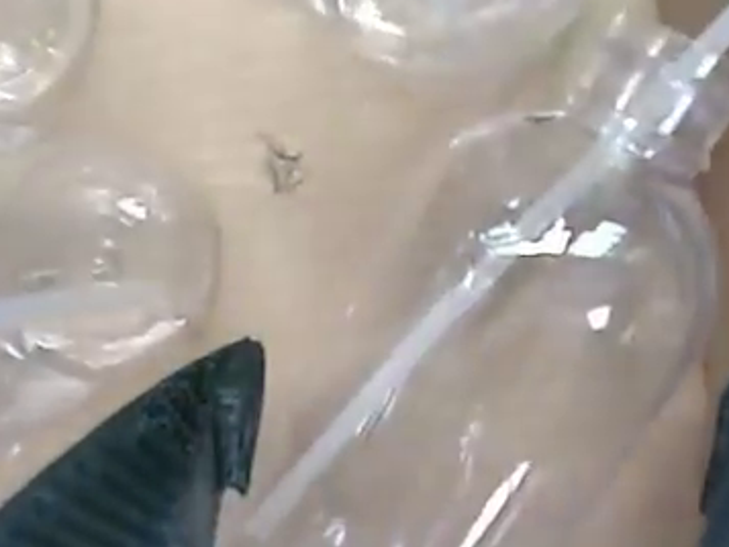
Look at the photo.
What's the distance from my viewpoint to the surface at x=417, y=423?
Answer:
0.154 metres.
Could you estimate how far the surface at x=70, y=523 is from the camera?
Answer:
0.092 metres.
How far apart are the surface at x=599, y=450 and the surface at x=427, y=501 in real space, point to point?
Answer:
0.029 metres.
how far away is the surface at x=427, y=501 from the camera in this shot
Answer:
0.155 metres.
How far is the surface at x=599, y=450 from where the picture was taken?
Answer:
0.150 metres.
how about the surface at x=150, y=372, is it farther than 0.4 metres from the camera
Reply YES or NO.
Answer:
NO.
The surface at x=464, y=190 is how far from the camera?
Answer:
0.146 metres.
